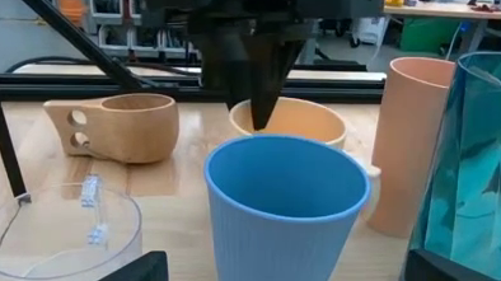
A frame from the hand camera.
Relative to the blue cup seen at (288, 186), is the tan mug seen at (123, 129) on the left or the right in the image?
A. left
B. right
A
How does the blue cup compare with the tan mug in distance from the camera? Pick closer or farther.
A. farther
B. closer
B
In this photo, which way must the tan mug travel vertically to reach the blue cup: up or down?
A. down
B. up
A
